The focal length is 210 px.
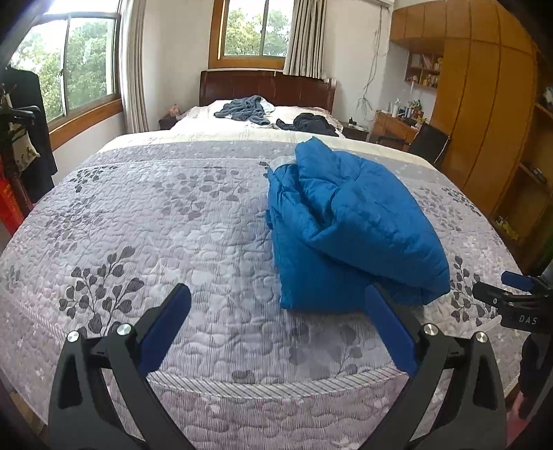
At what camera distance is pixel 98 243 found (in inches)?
10.71

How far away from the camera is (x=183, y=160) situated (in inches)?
20.05

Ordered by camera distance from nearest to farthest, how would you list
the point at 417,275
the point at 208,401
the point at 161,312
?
the point at 161,312
the point at 208,401
the point at 417,275

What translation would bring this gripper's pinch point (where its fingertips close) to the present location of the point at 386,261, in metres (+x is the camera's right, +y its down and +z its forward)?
(0.112, -0.002, 0.069)

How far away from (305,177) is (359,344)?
0.213 meters

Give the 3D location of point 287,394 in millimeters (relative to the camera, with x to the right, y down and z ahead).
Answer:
(10, 166, 169)

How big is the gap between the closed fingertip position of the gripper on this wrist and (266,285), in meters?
0.142

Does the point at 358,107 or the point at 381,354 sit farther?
the point at 358,107

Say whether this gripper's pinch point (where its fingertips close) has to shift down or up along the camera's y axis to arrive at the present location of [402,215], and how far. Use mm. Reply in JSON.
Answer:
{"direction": "up", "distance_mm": 51}

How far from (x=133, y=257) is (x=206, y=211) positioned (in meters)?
0.152

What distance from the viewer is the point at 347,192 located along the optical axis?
192 millimetres

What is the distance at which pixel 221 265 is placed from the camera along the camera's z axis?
28.2cm

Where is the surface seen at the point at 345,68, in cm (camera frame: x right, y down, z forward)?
(93.9, -222.6, 225.6)

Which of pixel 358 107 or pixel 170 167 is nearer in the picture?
pixel 170 167

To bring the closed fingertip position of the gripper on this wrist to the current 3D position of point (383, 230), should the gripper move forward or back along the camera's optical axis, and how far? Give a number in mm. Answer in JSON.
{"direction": "forward", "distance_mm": 53}

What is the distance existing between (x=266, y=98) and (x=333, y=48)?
1230 millimetres

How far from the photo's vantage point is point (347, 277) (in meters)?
0.226

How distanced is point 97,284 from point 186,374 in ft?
0.614

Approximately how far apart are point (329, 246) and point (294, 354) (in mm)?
124

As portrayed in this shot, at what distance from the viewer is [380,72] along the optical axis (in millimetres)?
2241

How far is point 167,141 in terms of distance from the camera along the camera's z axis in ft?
2.066

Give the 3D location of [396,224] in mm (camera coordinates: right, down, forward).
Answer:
(125, -5, 201)

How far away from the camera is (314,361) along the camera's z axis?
0.199 meters

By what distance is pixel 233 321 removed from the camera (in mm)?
225

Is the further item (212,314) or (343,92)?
(343,92)

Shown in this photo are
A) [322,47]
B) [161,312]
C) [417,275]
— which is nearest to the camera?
[161,312]

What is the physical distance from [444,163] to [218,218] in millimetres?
2050
